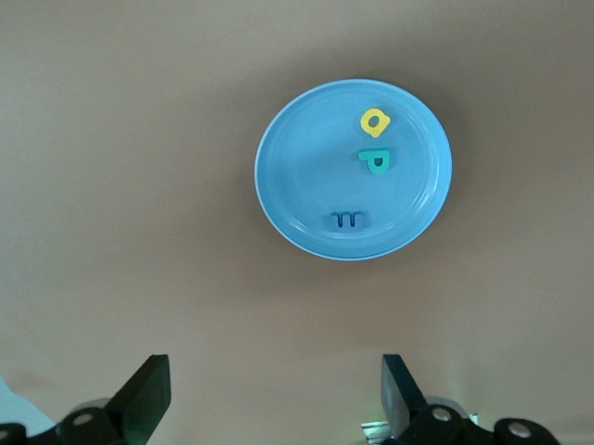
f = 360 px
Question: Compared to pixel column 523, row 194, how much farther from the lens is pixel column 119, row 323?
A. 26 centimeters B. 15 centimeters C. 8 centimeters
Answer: B. 15 centimeters

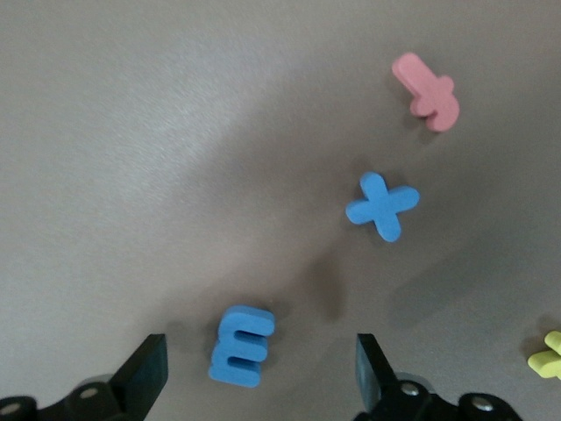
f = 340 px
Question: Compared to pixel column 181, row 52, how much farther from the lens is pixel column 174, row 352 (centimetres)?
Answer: 3 centimeters.

